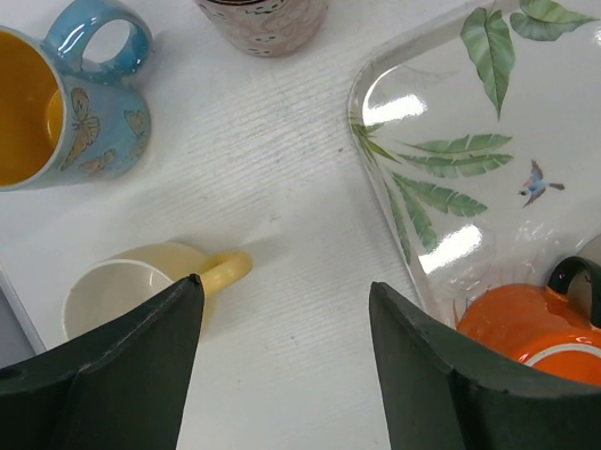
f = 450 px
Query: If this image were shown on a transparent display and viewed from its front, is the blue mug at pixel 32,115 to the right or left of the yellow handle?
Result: Left
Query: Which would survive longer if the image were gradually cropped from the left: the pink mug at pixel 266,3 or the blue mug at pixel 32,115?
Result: The pink mug
